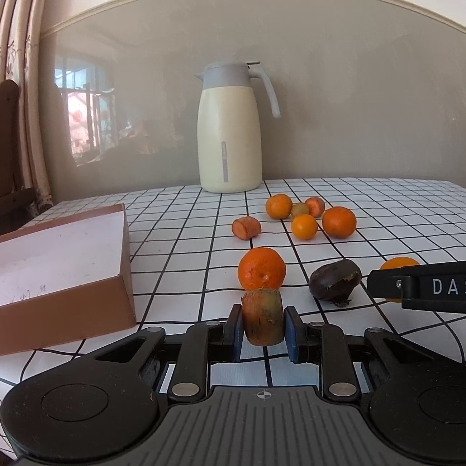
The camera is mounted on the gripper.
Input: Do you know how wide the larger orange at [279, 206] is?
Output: 3.7 centimeters.
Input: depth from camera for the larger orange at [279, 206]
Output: 36.7 centimeters.
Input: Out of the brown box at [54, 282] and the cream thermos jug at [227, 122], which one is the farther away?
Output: The cream thermos jug.
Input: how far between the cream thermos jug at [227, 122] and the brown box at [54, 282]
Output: 39.2 centimeters.
